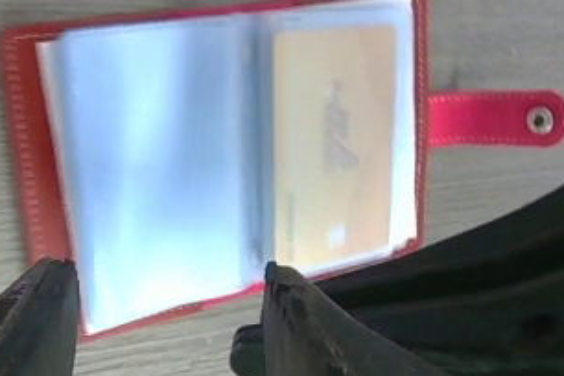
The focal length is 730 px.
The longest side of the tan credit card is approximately 8.6 centimeters.
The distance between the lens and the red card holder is 28.4 centimeters.
